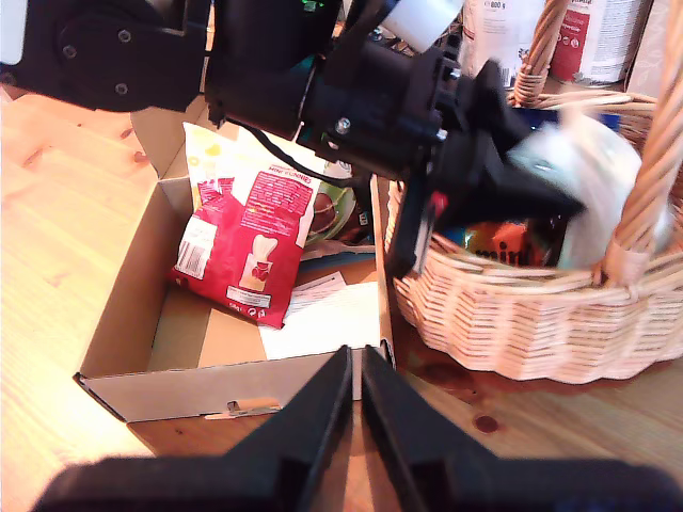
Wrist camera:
| sensor-to-blurred bag near 586,176 distance | 25.4 centimeters |
| distance from camera to the spot at 288,178 | 38.8 centimeters |
| the spot at 353,214 depth value | 41.9 centimeters |
| the spot at 227,186 to the spot at 625,170 depth separation | 14.7 centimeters |
